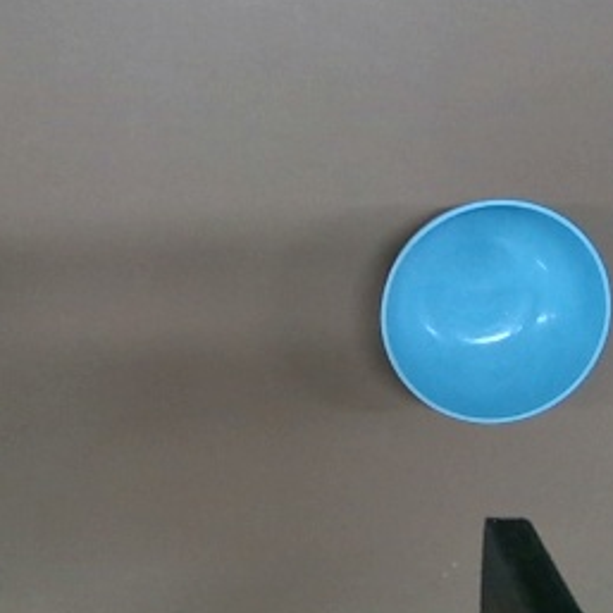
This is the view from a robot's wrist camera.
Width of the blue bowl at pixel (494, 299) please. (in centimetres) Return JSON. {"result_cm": 13.3}
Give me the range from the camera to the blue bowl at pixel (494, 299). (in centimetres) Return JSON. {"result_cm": 58.2}
